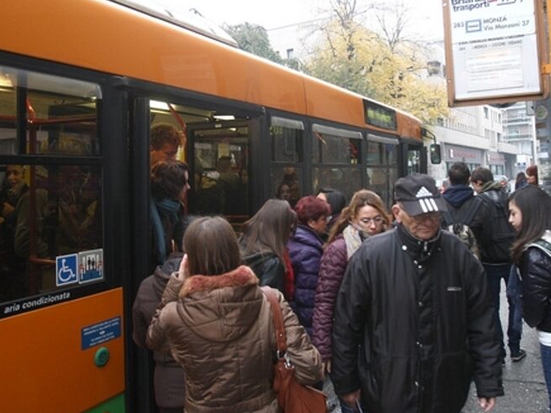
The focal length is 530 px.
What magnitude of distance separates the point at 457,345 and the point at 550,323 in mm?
1069

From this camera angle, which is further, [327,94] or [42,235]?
[327,94]

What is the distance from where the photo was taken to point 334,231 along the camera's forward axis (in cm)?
382

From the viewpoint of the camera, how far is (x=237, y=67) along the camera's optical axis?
14.2 feet

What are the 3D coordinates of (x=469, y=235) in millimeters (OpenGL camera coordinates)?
(1893, -285, -5207)

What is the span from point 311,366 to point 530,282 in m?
1.62

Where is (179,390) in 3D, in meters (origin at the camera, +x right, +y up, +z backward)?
(-0.52, -0.99, -2.87)

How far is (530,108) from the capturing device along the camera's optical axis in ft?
39.7

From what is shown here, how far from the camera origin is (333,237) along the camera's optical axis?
12.4 ft

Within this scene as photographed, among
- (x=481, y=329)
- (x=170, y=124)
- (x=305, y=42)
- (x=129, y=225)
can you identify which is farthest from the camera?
(x=305, y=42)

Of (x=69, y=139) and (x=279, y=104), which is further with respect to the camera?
(x=279, y=104)

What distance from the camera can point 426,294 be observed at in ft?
8.33

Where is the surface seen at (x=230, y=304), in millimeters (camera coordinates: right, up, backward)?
(-188, -406, -2190)

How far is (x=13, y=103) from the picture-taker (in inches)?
99.7

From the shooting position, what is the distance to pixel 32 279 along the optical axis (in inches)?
102

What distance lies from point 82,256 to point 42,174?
0.50 m

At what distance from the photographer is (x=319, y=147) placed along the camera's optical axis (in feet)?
19.5

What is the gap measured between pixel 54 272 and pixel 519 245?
2740 mm

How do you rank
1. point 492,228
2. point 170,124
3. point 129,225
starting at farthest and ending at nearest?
point 492,228
point 170,124
point 129,225

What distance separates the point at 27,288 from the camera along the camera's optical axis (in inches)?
101

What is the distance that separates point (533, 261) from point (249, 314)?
75.7 inches

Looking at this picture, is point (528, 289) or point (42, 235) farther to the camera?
point (528, 289)

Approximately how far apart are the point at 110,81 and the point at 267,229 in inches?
51.3
